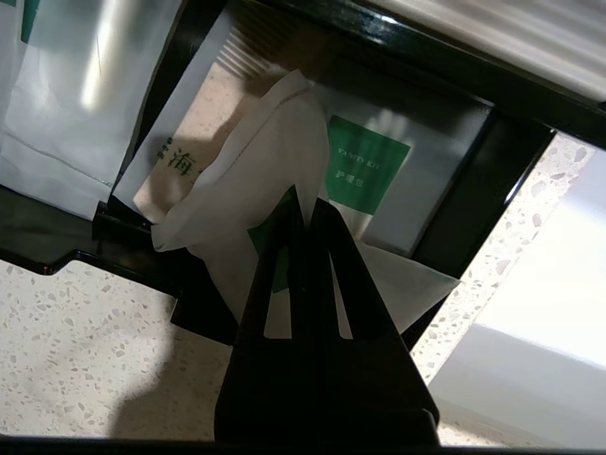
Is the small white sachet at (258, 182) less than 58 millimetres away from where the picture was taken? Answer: no
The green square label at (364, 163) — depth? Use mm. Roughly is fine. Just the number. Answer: 150
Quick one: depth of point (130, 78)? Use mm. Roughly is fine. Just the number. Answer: 142
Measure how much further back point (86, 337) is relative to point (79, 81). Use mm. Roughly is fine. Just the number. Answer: 75
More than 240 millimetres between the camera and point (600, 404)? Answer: yes
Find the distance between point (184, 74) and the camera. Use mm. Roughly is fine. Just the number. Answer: 144
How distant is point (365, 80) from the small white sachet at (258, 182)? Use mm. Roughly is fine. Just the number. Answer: 50
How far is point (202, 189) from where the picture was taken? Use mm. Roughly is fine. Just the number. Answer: 134
